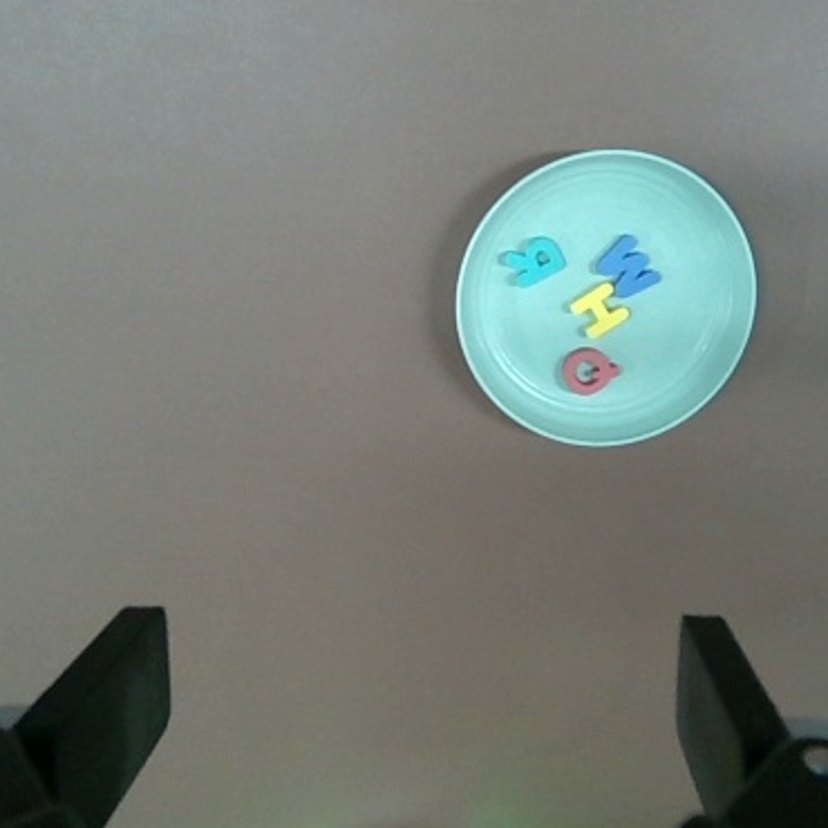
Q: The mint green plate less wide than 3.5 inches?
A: No
